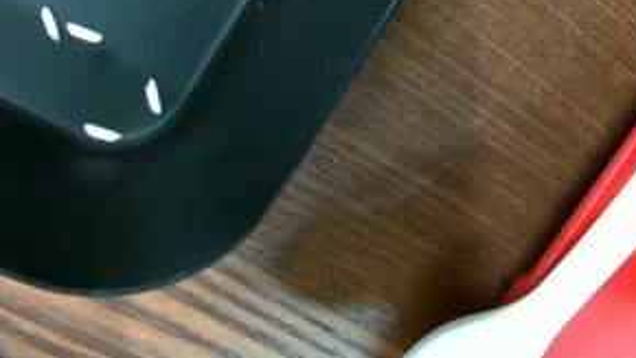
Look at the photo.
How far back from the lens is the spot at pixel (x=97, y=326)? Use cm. 15.8
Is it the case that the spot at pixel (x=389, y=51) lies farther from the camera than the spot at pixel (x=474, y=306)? no
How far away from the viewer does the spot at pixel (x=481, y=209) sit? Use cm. 17.3
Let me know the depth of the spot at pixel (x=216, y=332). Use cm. 16.6
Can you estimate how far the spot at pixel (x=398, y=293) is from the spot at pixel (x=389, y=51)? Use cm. 6.0
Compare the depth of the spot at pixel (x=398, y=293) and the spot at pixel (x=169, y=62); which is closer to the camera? spot at pixel (x=169, y=62)
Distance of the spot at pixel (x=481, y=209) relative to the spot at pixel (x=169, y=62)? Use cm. 8.2
